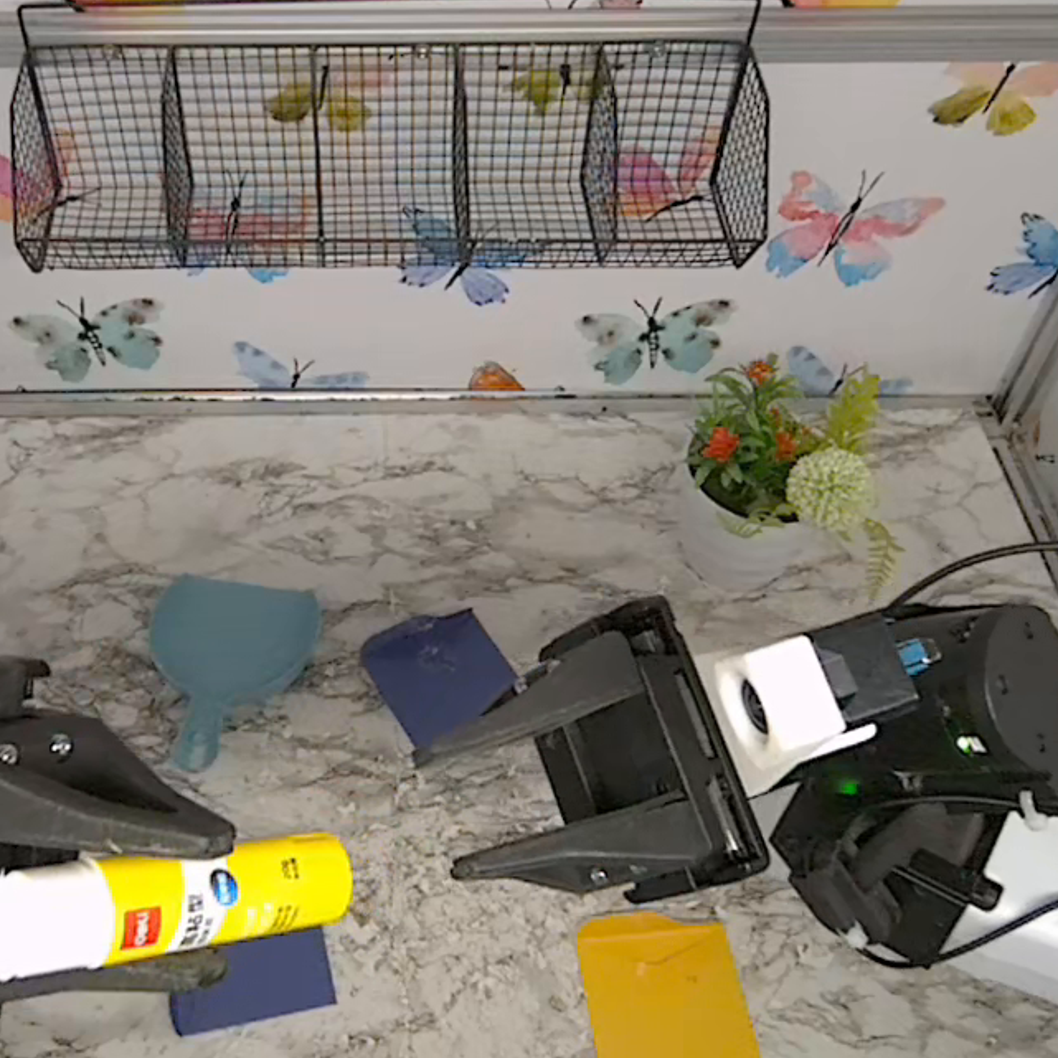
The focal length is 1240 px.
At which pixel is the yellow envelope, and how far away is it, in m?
(672, 1015), 0.866 m
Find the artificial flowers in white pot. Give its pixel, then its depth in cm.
(763, 454), 99.1 cm
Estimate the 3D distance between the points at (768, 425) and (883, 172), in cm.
27.6
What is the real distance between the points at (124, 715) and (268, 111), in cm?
49.9
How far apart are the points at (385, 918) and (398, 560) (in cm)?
33.4
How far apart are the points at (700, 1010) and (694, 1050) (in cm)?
2.9
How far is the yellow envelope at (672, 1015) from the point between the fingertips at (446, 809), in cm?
55.9
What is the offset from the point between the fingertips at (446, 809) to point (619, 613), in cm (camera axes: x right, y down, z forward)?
6.5, -6.1, 4.5
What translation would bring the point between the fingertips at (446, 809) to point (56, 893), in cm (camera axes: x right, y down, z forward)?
-11.5, 1.4, -4.5
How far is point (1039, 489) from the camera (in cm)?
123.2
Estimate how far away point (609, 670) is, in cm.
42.1
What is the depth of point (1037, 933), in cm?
46.2
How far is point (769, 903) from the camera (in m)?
0.92
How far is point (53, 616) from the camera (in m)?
1.08
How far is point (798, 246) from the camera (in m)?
1.14
